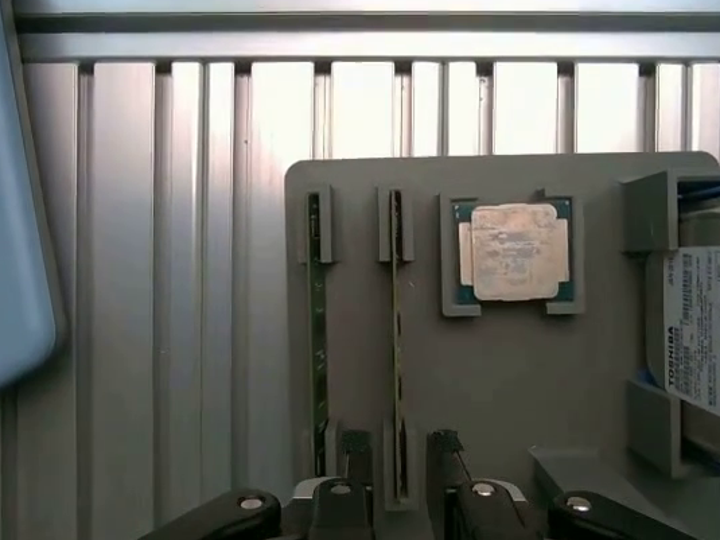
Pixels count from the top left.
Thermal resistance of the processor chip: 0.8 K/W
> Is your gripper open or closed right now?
My gripper is open.
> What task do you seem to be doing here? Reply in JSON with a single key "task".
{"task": "picking up or placing a thin upright circuit board in the grey holder"}
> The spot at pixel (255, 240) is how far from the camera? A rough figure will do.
26 centimeters
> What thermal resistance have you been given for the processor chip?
0.8 K/W
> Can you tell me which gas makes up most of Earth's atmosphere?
Nitrogen
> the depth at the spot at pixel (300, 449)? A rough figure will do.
26 centimeters
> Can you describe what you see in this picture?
A grey holder with slots sits on a ridged metal surface, holding two thin upright circuit boards, a processor chip and a Toshiba-labelled drive, with my gripper at the bottom edge and part of a blue object on the left.
